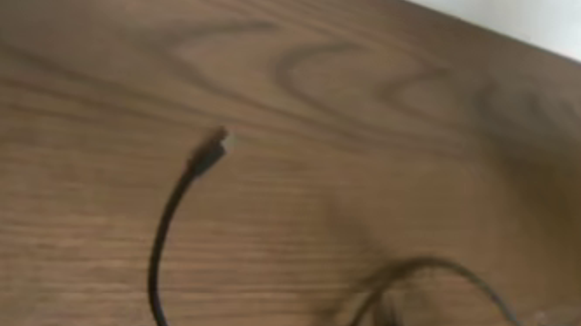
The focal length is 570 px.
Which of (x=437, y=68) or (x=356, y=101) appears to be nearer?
(x=356, y=101)

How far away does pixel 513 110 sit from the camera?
1.923 ft

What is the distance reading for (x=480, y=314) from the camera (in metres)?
0.463

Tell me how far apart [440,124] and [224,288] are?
26.3cm

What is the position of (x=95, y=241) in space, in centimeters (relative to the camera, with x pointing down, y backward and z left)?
(4.2, -31.8, 10.4)

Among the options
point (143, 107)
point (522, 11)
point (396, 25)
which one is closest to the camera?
point (143, 107)

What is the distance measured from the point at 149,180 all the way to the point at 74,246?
56 millimetres

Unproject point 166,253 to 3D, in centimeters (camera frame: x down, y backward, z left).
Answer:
(5.2, -33.7, 7.0)

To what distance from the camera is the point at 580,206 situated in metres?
0.605

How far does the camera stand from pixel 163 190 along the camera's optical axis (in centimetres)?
34.7

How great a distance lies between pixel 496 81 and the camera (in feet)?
1.914

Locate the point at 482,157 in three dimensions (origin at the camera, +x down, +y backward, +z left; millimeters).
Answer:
(-5, -530, -185)

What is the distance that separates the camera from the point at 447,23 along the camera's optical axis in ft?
1.850

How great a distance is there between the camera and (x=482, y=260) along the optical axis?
48.5 cm

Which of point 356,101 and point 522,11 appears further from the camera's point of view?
point 522,11

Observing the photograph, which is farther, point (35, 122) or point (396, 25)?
point (396, 25)

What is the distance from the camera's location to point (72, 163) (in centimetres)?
32.4

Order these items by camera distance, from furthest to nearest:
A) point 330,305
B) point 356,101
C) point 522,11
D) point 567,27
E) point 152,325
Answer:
point 567,27 → point 522,11 → point 356,101 → point 330,305 → point 152,325

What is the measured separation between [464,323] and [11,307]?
12.86 inches

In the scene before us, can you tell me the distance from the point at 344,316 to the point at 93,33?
24.2 centimetres

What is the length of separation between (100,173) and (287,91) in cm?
15.1

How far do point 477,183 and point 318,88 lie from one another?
18.5cm

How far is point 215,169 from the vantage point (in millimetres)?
370
